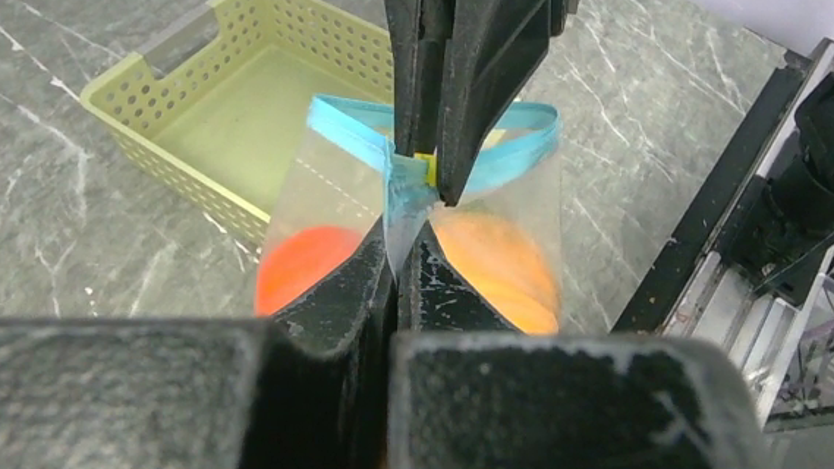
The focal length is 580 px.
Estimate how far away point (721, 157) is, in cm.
57.5
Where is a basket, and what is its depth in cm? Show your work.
Position in the image: (205, 107)
Edges: (159, 179), (321, 2)
Apparent size = sqrt((321 - 159)^2 + (179 - 2)^2) = 240 px
Physical size ≈ 21.3 cm
Depth = focal length * physical size / apparent size = 580 * 21.3 / 240 = 51.5 cm
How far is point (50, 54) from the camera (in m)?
0.573
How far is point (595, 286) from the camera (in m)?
0.469
